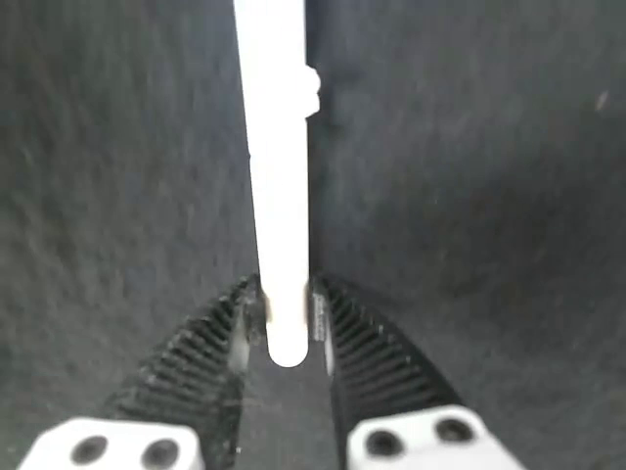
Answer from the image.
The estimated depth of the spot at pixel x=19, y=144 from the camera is 11 cm.
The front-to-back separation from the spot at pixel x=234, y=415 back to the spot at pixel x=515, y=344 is 3 cm.
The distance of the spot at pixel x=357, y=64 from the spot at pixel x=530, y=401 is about 12 cm.
